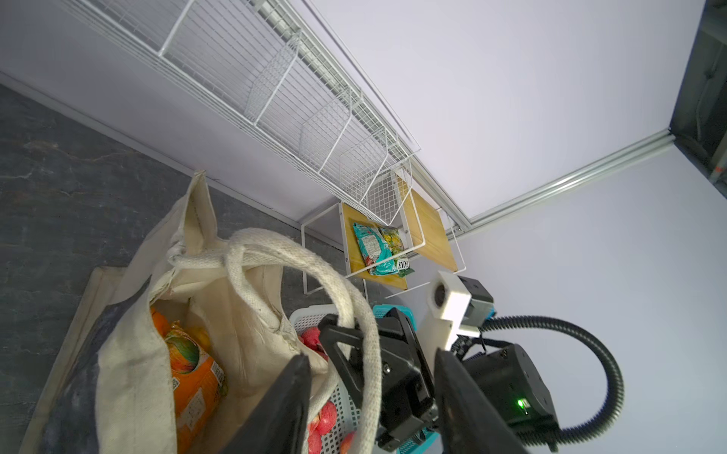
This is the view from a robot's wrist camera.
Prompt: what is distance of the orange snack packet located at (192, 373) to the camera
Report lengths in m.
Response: Roughly 0.339 meters.

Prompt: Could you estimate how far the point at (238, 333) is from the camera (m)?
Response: It's about 0.389 meters away.

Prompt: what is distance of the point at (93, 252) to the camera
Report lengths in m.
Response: That's 0.391 meters.

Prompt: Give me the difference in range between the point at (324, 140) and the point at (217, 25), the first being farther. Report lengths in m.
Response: It's 0.188 meters deeper.

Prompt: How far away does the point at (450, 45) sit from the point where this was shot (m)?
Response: Estimated at 0.450 meters.

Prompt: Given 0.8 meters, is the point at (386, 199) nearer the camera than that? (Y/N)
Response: Y

